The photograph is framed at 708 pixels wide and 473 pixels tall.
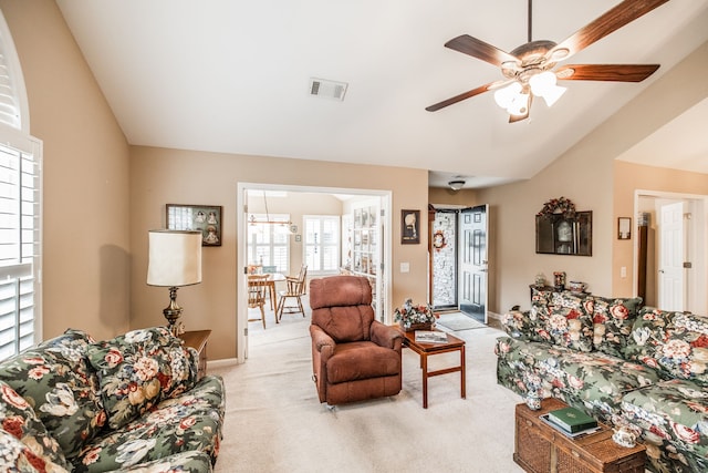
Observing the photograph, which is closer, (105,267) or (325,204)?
(105,267)

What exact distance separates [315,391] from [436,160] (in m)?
3.16

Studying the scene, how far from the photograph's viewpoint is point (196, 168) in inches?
132

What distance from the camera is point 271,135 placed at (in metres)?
3.27

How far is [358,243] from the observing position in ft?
16.4

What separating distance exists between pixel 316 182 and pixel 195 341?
217cm

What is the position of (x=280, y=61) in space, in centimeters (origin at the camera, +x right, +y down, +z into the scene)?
(-60, -144, 247)

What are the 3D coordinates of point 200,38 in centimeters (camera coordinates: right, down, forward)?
(-114, -148, 224)

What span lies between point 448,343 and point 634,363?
1346 millimetres

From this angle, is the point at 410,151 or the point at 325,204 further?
the point at 325,204

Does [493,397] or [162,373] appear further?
[493,397]

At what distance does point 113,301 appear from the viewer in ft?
9.16

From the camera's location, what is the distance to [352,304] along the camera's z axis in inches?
125

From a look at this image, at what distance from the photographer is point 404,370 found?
131 inches

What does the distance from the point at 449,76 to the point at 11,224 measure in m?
3.27

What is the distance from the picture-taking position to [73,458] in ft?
4.09

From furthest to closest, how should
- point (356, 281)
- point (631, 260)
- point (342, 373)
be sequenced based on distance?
point (631, 260), point (356, 281), point (342, 373)

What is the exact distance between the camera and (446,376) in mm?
3135

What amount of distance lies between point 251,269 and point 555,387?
5235mm

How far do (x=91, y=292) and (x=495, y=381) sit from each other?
3.70 m

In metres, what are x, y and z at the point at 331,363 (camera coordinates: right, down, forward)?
(-0.19, 1.04, 2.46)

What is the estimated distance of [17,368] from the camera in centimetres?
119

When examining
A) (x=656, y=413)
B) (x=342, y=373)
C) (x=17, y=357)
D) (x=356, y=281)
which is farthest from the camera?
(x=356, y=281)
